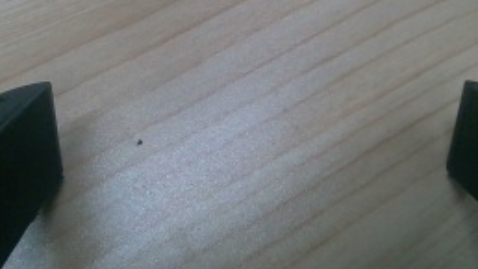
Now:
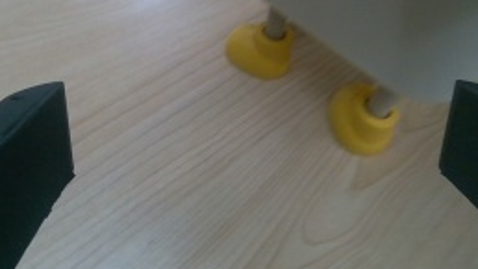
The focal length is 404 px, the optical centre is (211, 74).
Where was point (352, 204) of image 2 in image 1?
out of view
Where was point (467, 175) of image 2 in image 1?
on the gripper
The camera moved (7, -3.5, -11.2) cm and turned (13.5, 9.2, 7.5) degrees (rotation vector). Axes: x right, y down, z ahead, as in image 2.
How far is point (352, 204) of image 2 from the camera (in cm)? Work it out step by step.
In image 1: out of view, so can't triangulate
Estimated depth ≈ 22.3 cm
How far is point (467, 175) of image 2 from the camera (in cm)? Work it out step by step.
In image 1: it moves with the camera, so can't triangulate
Estimated depth ≈ 8.6 cm
